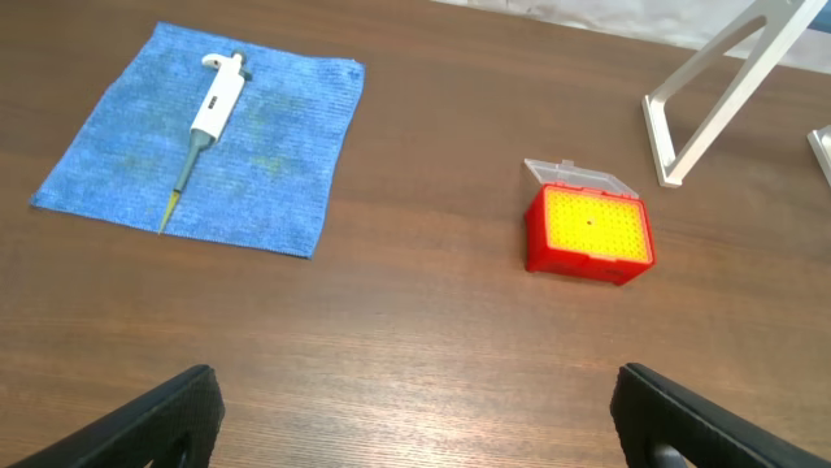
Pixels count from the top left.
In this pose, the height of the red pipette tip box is 6 cm.
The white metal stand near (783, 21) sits 43 cm from the camera.
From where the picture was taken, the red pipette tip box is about 46 cm away.
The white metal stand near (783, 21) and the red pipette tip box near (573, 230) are 30 cm apart.
